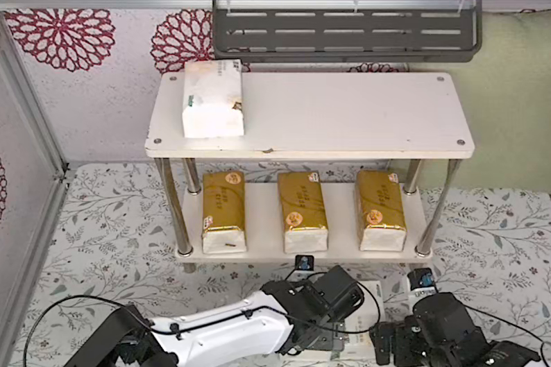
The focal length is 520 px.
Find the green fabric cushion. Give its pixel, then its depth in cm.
(525, 94), 99.1 cm
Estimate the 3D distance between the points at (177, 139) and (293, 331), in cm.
35.0
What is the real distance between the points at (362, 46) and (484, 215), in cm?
47.4
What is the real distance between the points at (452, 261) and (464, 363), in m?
0.441
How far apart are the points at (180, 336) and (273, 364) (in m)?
0.446
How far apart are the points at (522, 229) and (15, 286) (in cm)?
109.0
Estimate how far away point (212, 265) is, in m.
1.049
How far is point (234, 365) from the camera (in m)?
0.921
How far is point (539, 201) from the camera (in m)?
1.174
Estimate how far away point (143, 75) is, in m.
1.100
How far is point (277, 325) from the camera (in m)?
0.597
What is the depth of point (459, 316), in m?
0.657
